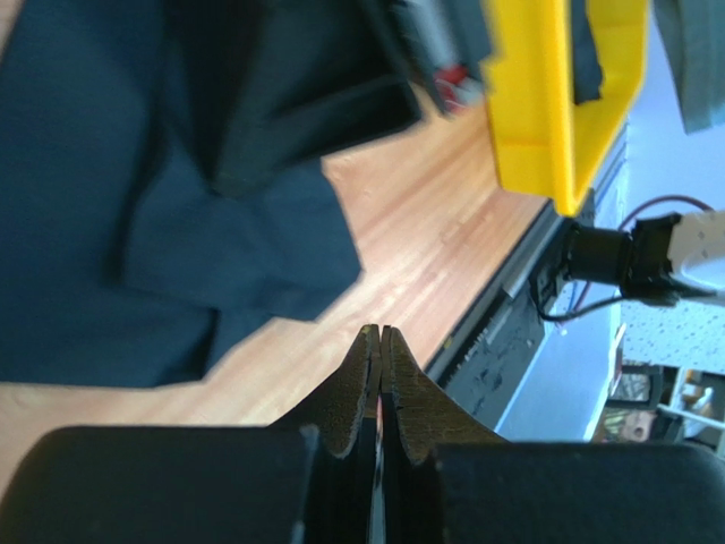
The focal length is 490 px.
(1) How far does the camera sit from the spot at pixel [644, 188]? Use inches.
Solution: about 30.7 in
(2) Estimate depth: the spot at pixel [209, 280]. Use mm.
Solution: about 192 mm
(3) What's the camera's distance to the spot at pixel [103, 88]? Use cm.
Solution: about 15.5 cm
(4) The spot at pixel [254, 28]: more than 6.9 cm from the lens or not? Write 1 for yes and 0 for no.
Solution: 1
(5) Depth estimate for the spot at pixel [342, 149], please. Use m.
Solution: about 0.176 m
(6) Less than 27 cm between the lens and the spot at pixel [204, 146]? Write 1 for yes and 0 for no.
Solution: 1
